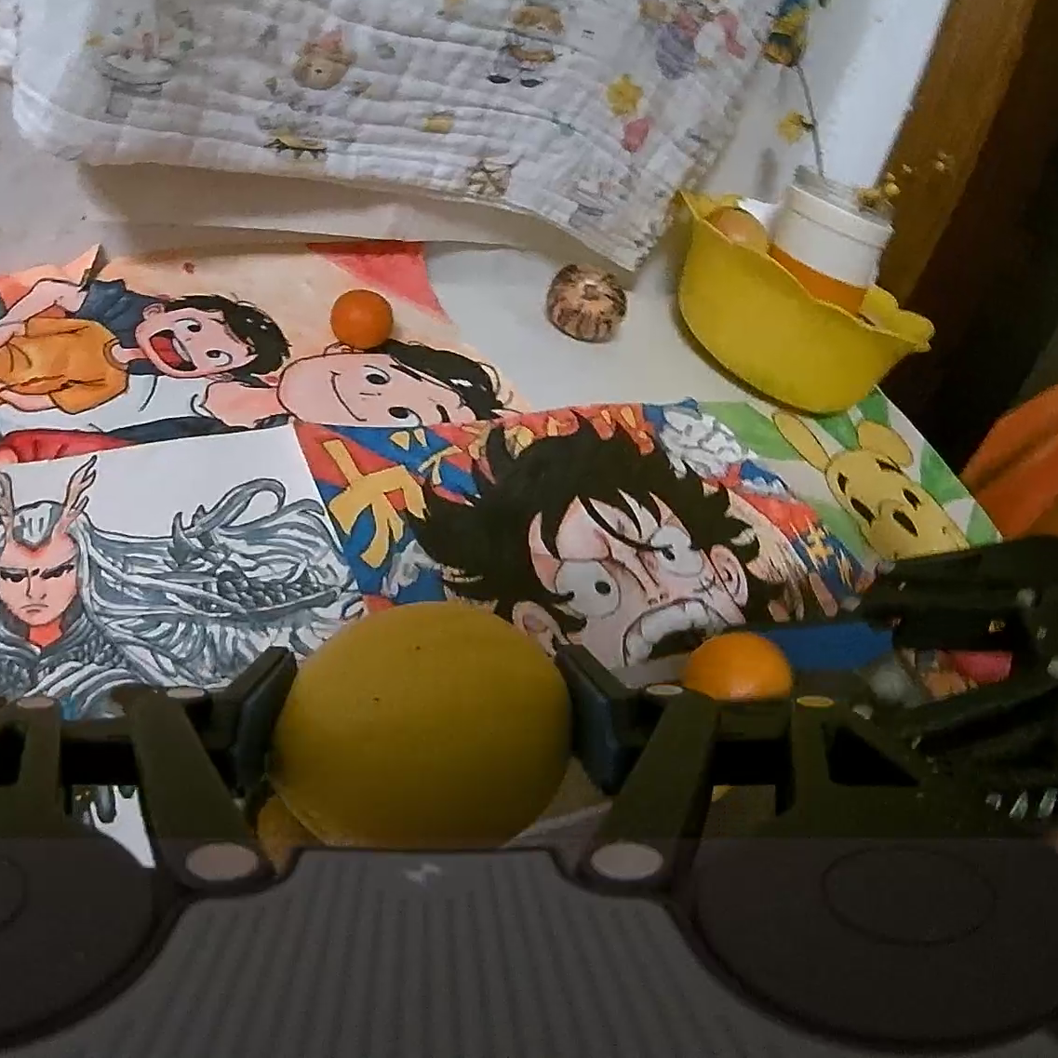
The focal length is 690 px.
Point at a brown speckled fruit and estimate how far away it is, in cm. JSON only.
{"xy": [586, 302], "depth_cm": 41.9}
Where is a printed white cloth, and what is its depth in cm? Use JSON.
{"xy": [372, 16], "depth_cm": 28.5}
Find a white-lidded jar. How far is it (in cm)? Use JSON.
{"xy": [833, 230], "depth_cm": 37.8}
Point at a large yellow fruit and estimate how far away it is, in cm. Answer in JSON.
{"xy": [418, 724], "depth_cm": 11.3}
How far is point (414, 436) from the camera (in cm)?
31.5
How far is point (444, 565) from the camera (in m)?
0.263
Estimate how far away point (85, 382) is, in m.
0.284
